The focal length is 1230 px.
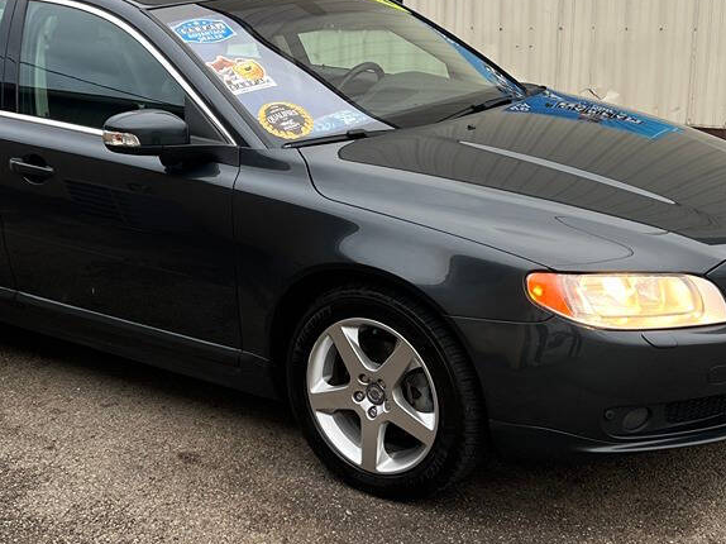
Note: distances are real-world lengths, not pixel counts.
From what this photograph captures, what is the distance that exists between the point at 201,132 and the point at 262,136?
0.74 ft

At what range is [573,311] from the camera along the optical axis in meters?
3.39

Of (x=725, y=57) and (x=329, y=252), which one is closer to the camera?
(x=329, y=252)

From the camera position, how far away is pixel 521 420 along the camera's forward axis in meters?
3.49

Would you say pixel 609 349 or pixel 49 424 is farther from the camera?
pixel 49 424

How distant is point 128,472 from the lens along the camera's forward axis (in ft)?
13.4

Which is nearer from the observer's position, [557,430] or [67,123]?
[557,430]

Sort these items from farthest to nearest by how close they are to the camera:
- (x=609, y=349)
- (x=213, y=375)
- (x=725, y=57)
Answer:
(x=725, y=57), (x=213, y=375), (x=609, y=349)

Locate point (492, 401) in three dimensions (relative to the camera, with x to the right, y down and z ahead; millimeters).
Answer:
(369, 370, 3514)

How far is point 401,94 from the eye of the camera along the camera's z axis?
4571 millimetres

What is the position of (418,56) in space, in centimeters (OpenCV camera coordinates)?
(22, -87, 496)

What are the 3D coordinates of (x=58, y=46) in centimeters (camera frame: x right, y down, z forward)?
(-114, -85, 460)

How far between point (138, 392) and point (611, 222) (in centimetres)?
214

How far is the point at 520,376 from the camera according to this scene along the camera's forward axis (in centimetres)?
345

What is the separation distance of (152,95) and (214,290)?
0.74 metres

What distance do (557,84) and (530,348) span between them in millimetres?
6394

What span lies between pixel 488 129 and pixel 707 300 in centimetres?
117

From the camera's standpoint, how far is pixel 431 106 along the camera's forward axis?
4.55 m

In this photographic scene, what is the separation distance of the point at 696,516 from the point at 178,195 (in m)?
1.94

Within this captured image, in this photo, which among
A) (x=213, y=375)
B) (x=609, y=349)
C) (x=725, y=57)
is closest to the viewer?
(x=609, y=349)

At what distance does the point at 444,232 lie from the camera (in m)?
3.57

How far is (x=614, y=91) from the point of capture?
9282mm

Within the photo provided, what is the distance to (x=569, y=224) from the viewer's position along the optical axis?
3531 millimetres
